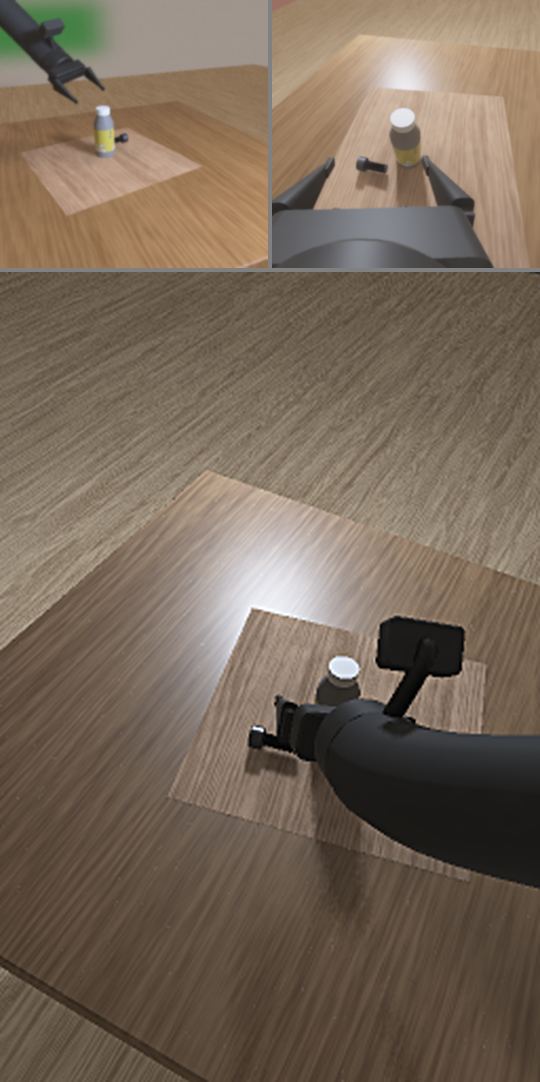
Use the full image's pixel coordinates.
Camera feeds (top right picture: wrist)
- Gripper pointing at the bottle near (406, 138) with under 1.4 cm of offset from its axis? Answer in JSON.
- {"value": false}
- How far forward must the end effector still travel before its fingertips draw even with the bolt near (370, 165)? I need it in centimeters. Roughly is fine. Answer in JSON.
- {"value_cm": 10}
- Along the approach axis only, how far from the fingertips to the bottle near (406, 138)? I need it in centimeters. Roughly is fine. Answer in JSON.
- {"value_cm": 5}
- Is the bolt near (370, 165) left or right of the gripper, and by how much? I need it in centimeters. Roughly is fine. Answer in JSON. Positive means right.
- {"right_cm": -2}
